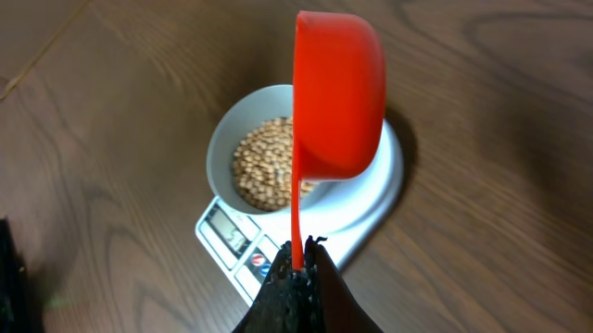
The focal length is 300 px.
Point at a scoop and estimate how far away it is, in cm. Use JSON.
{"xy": [338, 77], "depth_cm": 8.8}
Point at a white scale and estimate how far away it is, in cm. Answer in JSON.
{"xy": [242, 239], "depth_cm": 30.8}
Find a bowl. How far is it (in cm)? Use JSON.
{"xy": [266, 104], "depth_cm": 28.6}
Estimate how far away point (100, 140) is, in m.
0.504
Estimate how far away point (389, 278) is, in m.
0.257
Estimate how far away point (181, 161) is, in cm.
40.9
